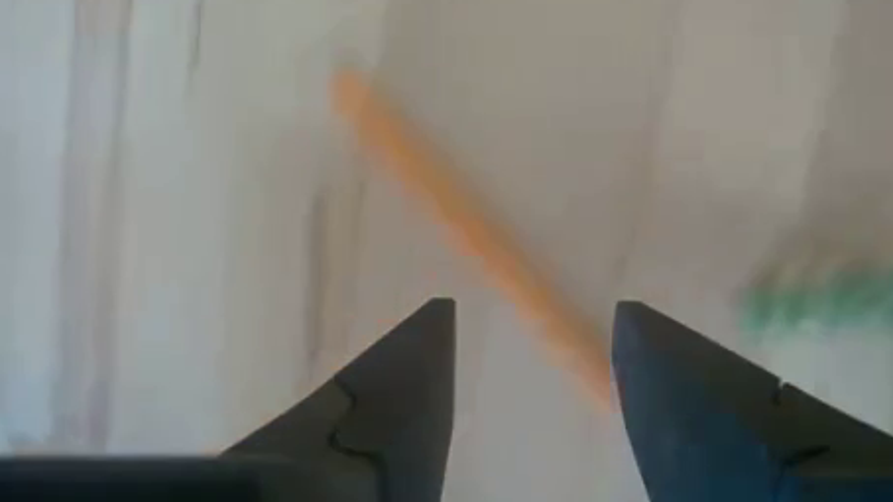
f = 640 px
Distance the end effector must still advance to draw level with the long orange wooden pencil? Around 0.110 m forward.
What direction, left or right, puts the gripper in line with the long orange wooden pencil? It's left for the long orange wooden pencil.
Up or down, in the image from the gripper's camera, to point the fingers at the long orange wooden pencil? Shift up, then it points at the long orange wooden pencil.
